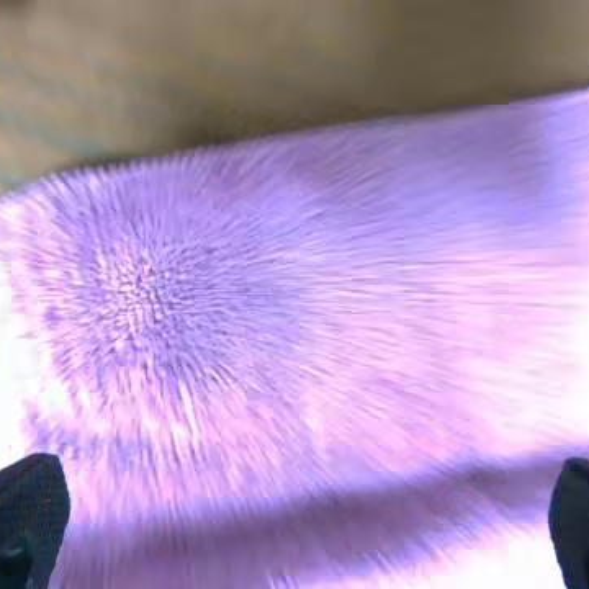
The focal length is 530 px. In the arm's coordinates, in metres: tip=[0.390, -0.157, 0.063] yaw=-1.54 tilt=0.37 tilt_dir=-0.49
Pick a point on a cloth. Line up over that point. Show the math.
Cloth: pixel (265, 311)
Where the gripper would land: (255, 369)
Offset right in the picture ≈ 0.004 m
Offset up in the picture ≈ 0.019 m
Picture right, in the arm's axes = (cos(yaw), sin(yaw)) = (cos(-1.54), sin(-1.54)) = (0.031, -1.000)
Picture up, in the arm's axes = (-sin(yaw), cos(yaw)) = (1.000, 0.031)
Move = offset right × picture right + offset up × picture up = 0.004 × (0.031, -1.000) + 0.019 × (1.000, 0.031) = (0.019, -0.003) m
Target = tip + move = (0.390, -0.157) + (0.019, -0.003) = (0.409, -0.160) m
Distance to move = √(0.019² + (-0.003)²) = 0.019 m
Lined up already (within 0.02 m)? 0.019 < 0.02, so yes
